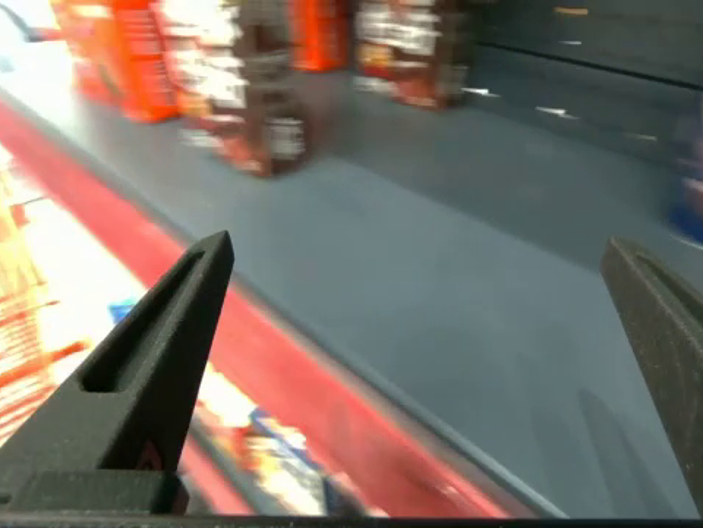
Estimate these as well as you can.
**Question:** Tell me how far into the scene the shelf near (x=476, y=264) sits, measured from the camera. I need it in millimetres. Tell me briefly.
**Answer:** The depth is 271 mm.

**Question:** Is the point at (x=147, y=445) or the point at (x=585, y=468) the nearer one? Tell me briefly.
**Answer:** The nearer one is the point at (x=147, y=445).

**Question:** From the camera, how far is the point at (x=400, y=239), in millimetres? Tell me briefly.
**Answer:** The depth is 291 mm.

